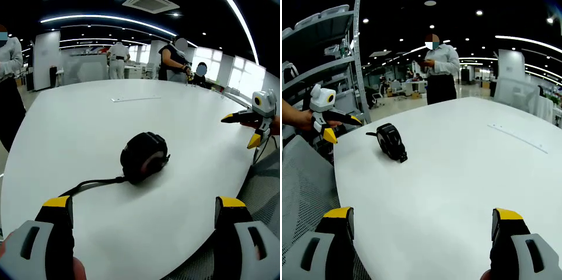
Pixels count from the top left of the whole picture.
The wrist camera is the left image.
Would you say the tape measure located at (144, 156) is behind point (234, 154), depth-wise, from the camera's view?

No.

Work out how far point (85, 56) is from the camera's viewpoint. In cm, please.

Approx. 90.7 cm.

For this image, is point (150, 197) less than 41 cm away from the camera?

Yes.

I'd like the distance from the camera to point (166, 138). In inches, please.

Approx. 14.1 in.

